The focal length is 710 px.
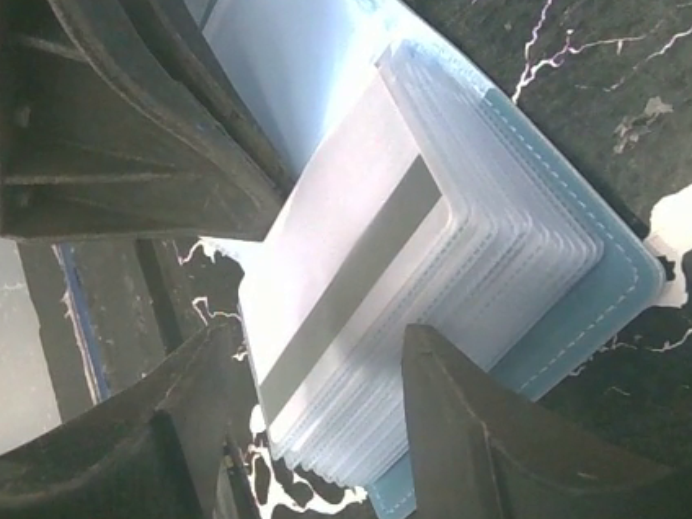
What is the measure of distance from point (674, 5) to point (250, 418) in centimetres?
18.2

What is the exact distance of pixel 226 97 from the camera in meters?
0.182

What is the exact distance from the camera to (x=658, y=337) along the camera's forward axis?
14.3 centimetres

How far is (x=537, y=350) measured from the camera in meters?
0.158

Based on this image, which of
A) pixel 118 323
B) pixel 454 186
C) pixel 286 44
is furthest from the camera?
pixel 118 323

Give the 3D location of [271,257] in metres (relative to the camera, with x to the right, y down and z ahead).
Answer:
(-0.021, -0.001, 0.194)

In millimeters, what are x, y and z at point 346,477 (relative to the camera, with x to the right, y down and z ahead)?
(0, 56, 184)

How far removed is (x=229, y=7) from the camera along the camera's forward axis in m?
0.219

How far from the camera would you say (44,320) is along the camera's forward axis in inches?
14.83

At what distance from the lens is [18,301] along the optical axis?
1.321 feet

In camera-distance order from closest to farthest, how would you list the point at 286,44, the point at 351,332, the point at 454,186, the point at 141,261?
the point at 454,186, the point at 351,332, the point at 286,44, the point at 141,261

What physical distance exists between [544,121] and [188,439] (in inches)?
3.95

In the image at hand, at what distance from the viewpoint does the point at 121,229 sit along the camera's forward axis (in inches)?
7.52

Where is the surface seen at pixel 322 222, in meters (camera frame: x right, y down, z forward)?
(-0.006, -0.009, 0.174)

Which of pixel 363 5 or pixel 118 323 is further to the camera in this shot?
pixel 118 323

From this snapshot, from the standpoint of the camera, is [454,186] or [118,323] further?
[118,323]

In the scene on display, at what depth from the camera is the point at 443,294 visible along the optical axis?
0.144 meters

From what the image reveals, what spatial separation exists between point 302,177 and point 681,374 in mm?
99

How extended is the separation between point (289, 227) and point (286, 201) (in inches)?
0.55

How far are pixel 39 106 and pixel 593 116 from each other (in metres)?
0.123

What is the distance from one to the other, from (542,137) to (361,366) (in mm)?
64

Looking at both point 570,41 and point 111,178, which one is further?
point 111,178

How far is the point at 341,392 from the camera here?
0.541 feet
